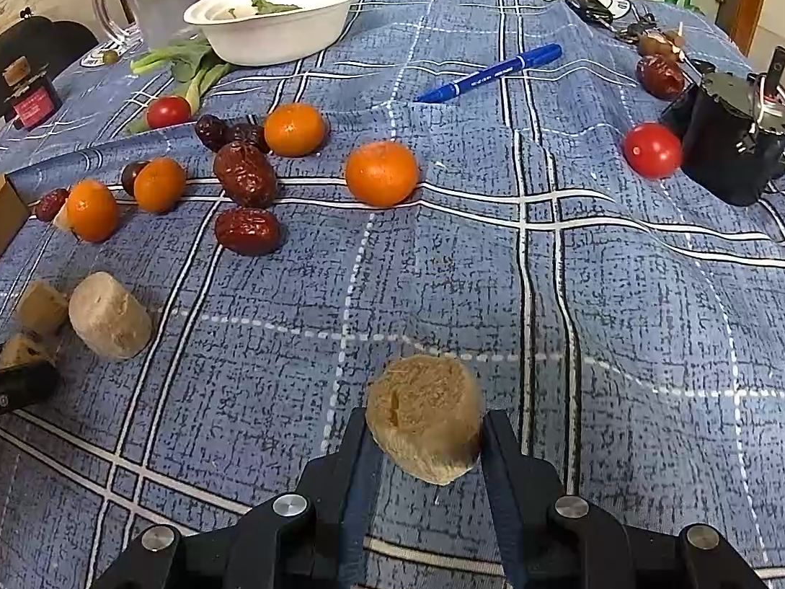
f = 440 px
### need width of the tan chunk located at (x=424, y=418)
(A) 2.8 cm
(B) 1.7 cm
A

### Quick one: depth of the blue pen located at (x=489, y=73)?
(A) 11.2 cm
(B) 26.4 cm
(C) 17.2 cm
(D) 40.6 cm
B

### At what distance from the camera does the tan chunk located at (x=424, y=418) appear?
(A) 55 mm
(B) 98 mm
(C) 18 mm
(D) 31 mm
B

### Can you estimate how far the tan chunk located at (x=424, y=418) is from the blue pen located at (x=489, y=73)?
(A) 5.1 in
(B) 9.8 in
B

